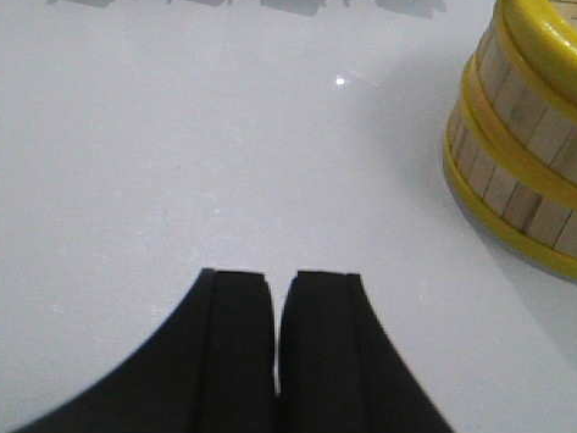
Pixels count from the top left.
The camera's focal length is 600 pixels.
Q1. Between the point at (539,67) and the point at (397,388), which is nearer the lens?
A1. The point at (397,388) is closer.

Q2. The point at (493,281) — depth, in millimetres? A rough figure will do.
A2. Its depth is about 382mm.

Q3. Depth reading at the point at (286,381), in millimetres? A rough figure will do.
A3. The depth is 90mm.

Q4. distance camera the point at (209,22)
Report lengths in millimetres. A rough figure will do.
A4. About 576mm from the camera.

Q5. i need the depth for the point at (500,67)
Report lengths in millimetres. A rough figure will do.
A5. Depth: 352mm.

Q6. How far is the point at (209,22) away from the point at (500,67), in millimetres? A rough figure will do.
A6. Estimated: 319mm.

